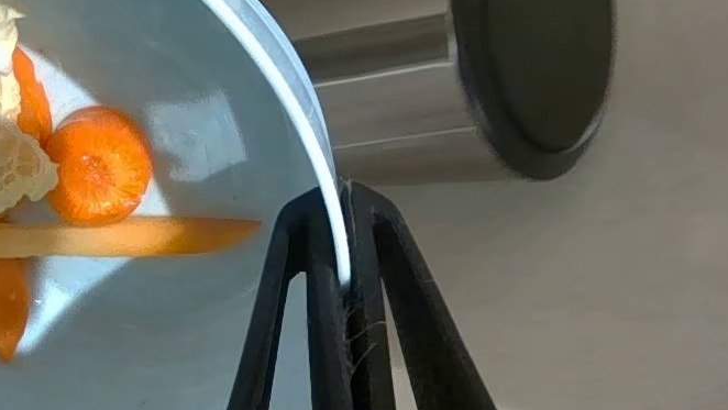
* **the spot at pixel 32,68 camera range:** 149 millimeters
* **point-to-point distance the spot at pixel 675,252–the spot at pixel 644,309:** 43 millimeters
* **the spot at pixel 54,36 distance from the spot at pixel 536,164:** 358 millimeters
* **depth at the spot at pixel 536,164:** 460 millimeters
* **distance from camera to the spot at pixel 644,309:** 470 millimeters
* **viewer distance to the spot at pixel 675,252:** 478 millimeters
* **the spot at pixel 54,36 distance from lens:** 147 millimeters
